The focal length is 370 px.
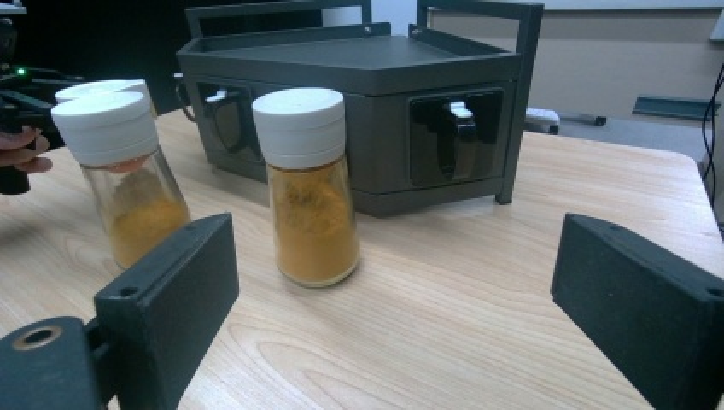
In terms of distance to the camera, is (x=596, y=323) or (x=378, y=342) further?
(x=378, y=342)

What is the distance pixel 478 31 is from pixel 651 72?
0.625 meters

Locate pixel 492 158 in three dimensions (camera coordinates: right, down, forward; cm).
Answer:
(11.9, -4.3, 33.2)

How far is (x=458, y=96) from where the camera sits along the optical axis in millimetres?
297

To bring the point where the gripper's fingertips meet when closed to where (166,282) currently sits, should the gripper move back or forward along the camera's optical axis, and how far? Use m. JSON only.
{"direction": "back", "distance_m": 0.046}

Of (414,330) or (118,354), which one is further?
(414,330)

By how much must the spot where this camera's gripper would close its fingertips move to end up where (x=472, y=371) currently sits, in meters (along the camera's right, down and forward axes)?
(0.056, 0.088, 0.104)

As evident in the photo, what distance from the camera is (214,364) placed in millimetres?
229

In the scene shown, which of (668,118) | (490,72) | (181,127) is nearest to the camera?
(490,72)

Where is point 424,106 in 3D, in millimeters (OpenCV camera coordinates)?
(51, -80, 298)

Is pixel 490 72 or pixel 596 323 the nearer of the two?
pixel 596 323

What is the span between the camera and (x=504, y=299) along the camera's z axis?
263 millimetres

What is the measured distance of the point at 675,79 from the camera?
124.3cm

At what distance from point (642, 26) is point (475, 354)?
1485 millimetres

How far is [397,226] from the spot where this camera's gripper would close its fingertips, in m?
0.235

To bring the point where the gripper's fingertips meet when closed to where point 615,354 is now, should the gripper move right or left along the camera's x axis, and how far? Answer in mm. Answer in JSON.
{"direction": "right", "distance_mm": 44}

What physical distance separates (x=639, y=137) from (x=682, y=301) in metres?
2.158

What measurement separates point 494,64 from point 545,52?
136.3 cm

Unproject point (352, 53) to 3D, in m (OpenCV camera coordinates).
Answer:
(-0.009, -0.182, 0.441)

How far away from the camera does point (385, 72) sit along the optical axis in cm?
27.8

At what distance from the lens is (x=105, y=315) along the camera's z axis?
60mm

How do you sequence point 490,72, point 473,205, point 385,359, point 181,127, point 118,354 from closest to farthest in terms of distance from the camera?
point 118,354, point 385,359, point 490,72, point 473,205, point 181,127

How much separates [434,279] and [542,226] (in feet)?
0.409

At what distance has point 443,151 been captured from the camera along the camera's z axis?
0.321 meters

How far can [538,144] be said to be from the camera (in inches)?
19.31

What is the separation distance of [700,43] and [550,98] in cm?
45.4

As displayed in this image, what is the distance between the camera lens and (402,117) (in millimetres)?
300
